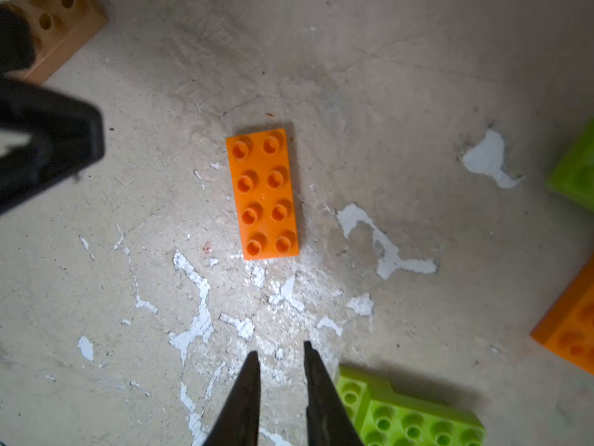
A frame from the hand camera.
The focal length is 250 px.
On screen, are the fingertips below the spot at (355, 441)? No.
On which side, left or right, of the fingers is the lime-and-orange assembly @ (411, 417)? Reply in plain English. Pretty sure it's right.
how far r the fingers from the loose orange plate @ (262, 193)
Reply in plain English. 3 in from the fingertips.
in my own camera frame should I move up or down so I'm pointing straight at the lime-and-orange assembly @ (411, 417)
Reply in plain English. Needs to go down.
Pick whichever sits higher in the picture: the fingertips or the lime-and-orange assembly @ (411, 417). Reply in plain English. In the picture, the fingertips appear higher than the lime-and-orange assembly @ (411, 417).
